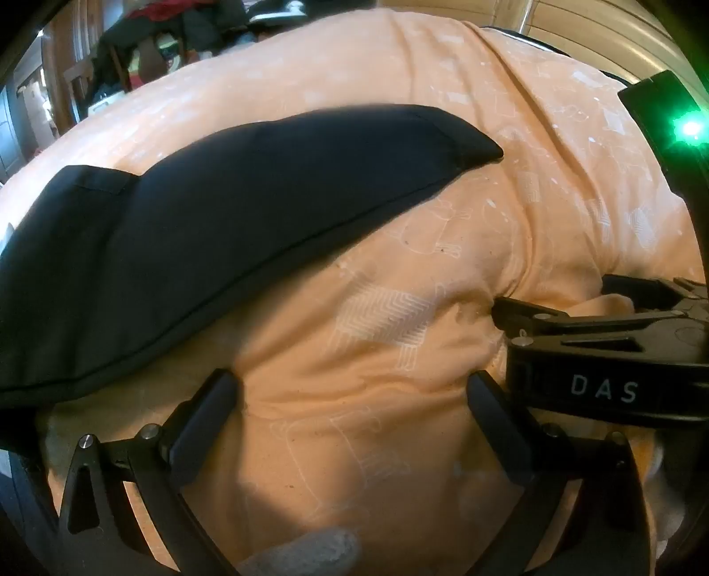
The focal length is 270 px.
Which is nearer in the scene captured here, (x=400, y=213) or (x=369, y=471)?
(x=369, y=471)

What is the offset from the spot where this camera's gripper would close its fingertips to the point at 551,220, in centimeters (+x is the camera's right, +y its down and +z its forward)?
(12.1, -8.0, 0.1)

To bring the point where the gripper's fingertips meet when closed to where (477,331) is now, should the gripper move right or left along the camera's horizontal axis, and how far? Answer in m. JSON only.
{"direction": "right", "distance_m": 0.053}

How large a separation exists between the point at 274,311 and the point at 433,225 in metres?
0.078

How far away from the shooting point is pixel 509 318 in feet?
0.331

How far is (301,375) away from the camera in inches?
3.92

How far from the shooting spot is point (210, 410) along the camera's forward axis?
0.081 metres

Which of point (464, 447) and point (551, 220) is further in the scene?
point (551, 220)

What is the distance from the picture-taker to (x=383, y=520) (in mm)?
77

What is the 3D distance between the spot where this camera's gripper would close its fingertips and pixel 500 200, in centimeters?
12.2

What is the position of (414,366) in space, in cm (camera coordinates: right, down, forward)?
(2.3, 2.7, 10.0)

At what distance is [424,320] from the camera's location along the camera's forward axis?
4.11 inches

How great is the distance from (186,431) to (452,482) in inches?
3.90

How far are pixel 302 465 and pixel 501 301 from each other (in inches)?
4.17

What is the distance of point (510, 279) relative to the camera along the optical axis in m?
0.117

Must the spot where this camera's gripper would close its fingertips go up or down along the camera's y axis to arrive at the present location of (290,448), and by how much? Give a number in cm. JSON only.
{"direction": "down", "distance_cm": 2.3}

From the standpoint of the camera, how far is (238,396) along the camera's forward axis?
9.8 cm

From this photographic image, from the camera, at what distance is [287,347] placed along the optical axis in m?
0.102

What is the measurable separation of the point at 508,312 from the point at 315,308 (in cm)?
7.9

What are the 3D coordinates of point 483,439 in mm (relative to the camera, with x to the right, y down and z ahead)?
(55, 61, 95)

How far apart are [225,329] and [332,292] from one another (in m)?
0.047

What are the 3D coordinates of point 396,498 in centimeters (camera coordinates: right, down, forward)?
(1.7, 7.7, 8.2)

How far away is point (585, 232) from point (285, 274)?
0.181m

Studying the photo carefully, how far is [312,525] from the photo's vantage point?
75 millimetres
